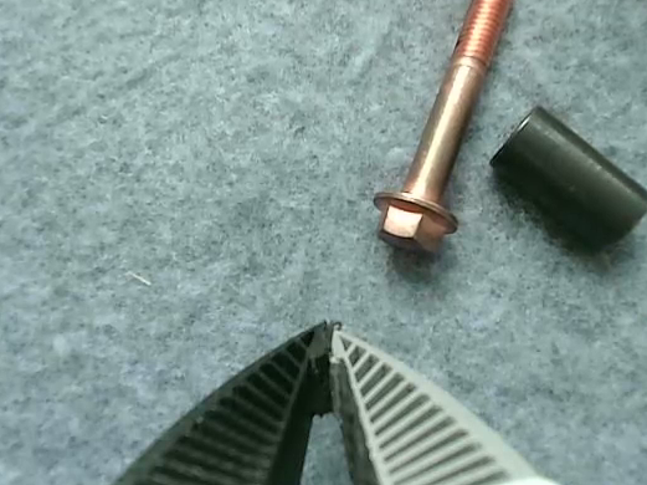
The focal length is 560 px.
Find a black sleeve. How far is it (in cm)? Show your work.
Location: (573, 178)
Edge pixels: (511, 135), (631, 231)
Size in pixels = √((631 − 511)² + (231 − 135)²) = 154 px
Physical size ≈ 3.4 cm
Depth = focal length × physical size / size in pixels = 560 × 3.4 / 154 = 12.4 cm
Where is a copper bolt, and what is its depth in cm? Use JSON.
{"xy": [446, 129], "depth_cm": 13.4}
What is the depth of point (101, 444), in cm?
13.6
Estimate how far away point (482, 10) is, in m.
0.140
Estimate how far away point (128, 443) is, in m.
0.136
